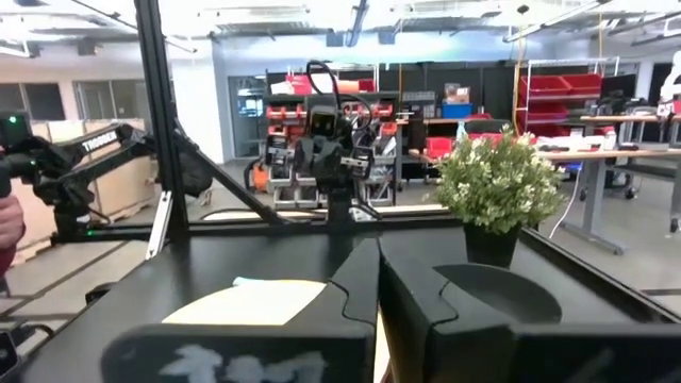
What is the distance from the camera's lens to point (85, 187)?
757mm

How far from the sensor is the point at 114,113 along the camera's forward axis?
4.549 metres

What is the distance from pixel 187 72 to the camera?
4686 millimetres

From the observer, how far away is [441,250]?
0.619m

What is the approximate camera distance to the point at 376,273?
7.7cm

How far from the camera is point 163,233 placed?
0.683 meters

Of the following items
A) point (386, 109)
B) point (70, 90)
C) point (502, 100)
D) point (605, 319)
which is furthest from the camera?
point (70, 90)

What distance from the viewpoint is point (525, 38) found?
433.6cm

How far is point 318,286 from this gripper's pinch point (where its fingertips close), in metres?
0.381

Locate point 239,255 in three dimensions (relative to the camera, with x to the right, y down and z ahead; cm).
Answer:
(-18.8, 11.4, 63.6)

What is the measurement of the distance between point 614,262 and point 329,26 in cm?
407.1

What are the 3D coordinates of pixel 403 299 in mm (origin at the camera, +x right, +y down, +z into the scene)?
(13, 22, 73)

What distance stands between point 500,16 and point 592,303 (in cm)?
483.9

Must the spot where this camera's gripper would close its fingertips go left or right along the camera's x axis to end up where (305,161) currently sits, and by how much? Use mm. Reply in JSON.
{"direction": "left", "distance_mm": 68}

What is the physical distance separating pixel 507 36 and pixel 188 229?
4879 millimetres

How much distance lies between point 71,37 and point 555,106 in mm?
5800

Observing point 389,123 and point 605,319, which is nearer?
point 605,319

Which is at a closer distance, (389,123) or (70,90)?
(389,123)

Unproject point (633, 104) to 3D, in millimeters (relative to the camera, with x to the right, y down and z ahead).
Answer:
(2701, -826, 3174)

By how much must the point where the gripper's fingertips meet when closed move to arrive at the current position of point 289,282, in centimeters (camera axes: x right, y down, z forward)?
(-8.4, 10.6, 37.5)

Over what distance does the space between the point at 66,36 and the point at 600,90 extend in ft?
20.530

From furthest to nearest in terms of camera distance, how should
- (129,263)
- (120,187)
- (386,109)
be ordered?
(120,187), (129,263), (386,109)

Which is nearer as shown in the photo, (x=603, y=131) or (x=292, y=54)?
(x=603, y=131)

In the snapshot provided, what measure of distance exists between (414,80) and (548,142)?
1879 mm

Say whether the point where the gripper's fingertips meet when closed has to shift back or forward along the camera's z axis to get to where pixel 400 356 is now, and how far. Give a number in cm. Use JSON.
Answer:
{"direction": "back", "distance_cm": 3.2}

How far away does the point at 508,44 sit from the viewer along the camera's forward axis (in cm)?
443.1

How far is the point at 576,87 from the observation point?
138.43 inches
